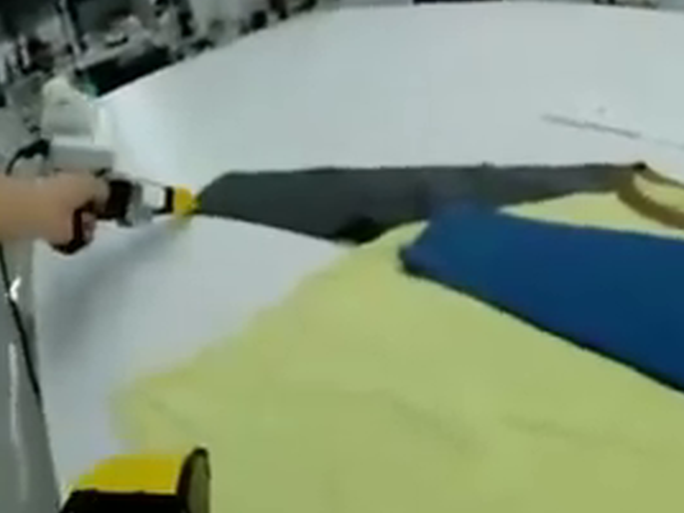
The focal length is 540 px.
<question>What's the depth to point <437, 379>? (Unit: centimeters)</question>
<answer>Estimated at 28.8 centimeters.</answer>
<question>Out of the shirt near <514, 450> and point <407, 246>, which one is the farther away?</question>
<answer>Point <407, 246> is the more distant one.</answer>
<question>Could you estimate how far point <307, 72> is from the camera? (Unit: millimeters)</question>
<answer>Somewhere near 1021 millimeters.</answer>
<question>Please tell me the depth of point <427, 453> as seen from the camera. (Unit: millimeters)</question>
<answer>About 252 millimeters.</answer>
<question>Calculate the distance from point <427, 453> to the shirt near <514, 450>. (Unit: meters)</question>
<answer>roughly 0.042 meters</answer>
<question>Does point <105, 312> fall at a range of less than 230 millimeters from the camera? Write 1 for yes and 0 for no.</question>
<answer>0</answer>
